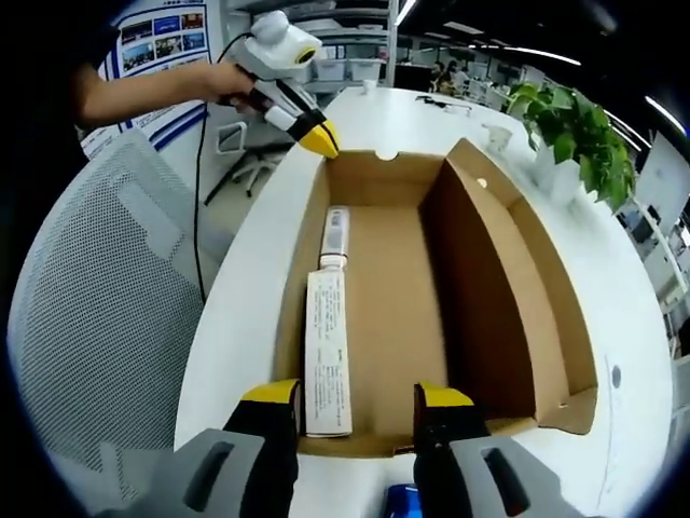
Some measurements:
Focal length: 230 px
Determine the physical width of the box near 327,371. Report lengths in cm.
2.7
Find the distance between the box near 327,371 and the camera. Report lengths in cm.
13.1
